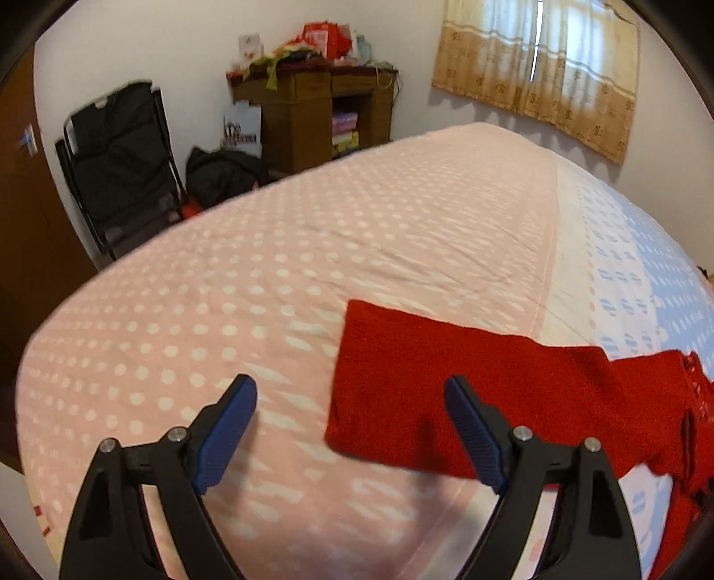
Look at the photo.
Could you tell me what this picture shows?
Two dark gripper fingers with blue pads reach over a bed with a red knitted garment on it, with a cluttered wooden desk, a folded black chair and a curtained window behind.
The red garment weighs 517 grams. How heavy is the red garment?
The red garment weighs 517 grams.
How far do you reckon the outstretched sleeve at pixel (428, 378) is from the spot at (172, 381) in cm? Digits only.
14.5
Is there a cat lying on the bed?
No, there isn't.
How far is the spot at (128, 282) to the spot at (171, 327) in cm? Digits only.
9.0
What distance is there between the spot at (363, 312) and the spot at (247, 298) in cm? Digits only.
7.9
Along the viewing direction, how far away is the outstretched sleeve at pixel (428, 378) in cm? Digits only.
13.9
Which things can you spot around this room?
Bed, red garment, desk, folded chair, curtains, door
